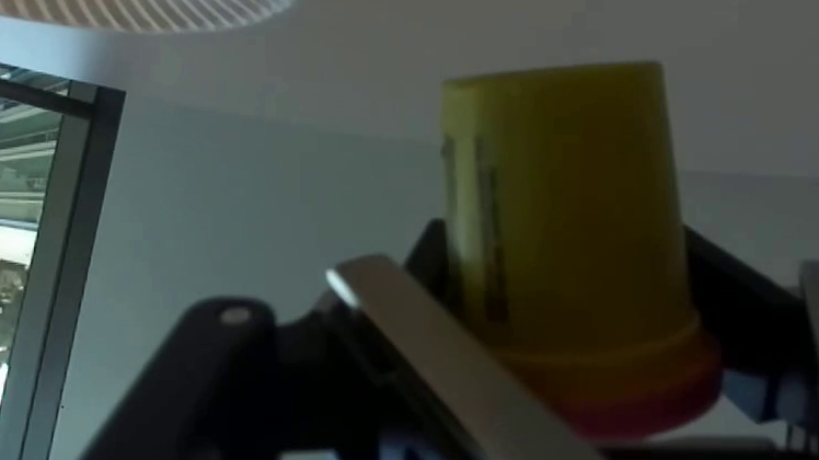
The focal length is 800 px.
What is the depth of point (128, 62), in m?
0.457
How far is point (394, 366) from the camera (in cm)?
10.2
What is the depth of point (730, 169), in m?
0.479
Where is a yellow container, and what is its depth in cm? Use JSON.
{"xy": [567, 262], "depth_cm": 12.0}
